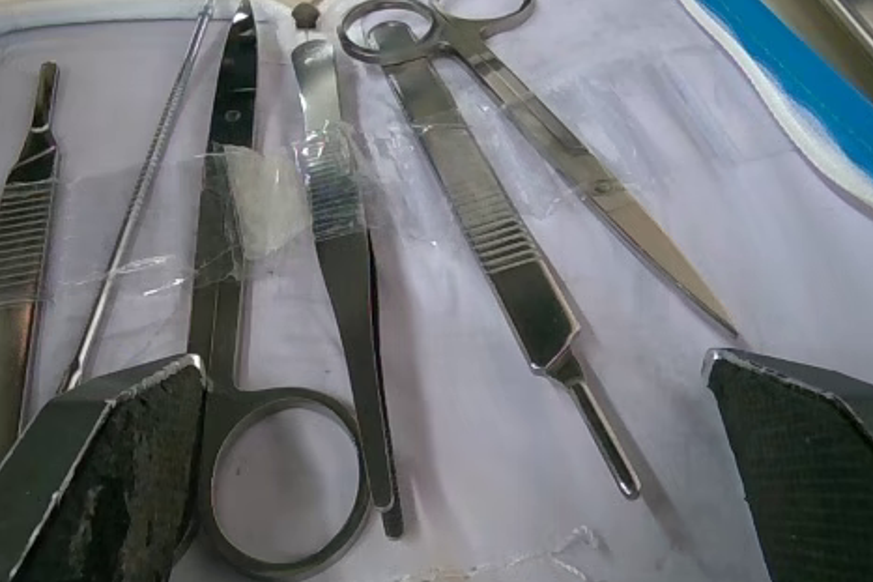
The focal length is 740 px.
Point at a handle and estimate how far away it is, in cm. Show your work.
Position in the image: (232, 410)
Endpoints: (283, 388), (283, 581)
Apparent size = 581 - 388 = 193 px
True size ≈ 2.7 cm
Depth = focal length × true size / apparent size = 740 × 2.7 / 193 = 10.4 cm
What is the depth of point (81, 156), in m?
0.142
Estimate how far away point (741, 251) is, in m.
0.117
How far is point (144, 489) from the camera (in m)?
0.077
